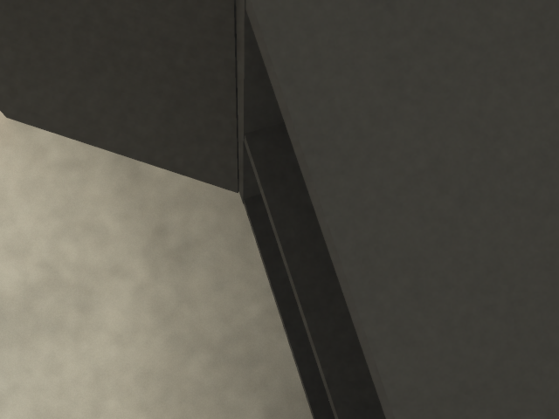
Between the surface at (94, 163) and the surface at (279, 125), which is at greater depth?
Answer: The surface at (94, 163)
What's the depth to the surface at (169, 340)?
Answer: 54.8 cm
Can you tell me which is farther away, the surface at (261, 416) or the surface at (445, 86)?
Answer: The surface at (261, 416)
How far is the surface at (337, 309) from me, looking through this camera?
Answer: 38.4 cm
